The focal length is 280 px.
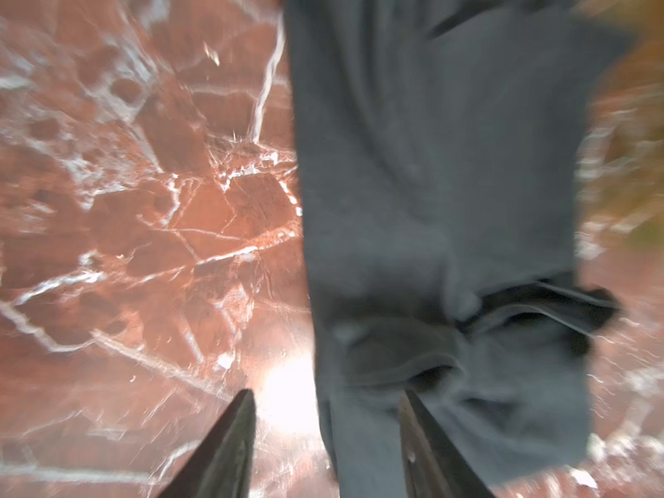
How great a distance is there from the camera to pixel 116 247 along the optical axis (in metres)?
0.196

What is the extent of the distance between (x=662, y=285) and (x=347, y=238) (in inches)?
13.54

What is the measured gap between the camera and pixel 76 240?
0.626 ft

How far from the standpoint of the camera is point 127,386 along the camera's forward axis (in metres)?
0.208

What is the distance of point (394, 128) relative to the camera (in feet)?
0.642

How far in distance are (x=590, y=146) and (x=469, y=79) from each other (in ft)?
0.486

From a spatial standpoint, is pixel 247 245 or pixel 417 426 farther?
pixel 247 245

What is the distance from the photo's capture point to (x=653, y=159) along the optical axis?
0.883 ft

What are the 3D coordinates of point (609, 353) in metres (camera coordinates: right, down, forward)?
(0.286, 0.101, 0.288)

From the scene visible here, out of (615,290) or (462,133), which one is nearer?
(462,133)

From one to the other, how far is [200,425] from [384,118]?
0.849ft

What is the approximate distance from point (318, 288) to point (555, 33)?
26.5cm

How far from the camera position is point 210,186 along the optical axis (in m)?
0.202

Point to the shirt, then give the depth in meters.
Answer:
[430, 172], 0.202 meters

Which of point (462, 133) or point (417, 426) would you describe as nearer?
point (417, 426)

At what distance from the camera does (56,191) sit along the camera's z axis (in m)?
0.185

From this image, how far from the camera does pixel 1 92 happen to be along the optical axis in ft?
0.569

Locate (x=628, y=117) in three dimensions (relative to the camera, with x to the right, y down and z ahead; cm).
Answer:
(27.4, -11.3, 25.8)
